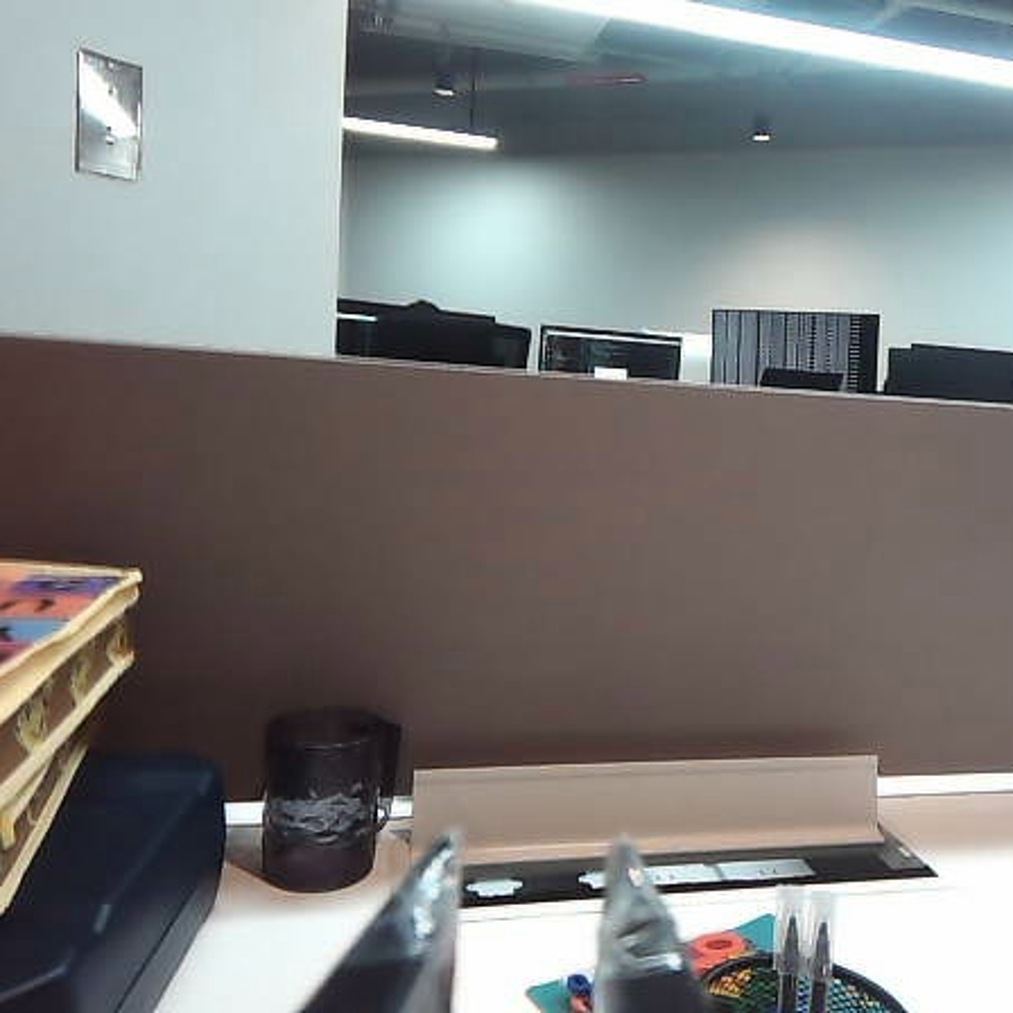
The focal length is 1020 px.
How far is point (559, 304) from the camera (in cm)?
539.1
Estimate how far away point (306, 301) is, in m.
2.384
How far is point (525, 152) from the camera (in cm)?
530.7
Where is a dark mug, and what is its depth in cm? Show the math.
Position in the image: (328, 754)
Edge pixels: (328, 890), (333, 709)
Size in the image = √((333 − 328)² + (890 − 709)²) = 181 px
Physical size ≈ 11.6 cm
Distance = focal length × physical size ÷ size in the image = 1020 × 11.6 ÷ 181 = 65.4 cm
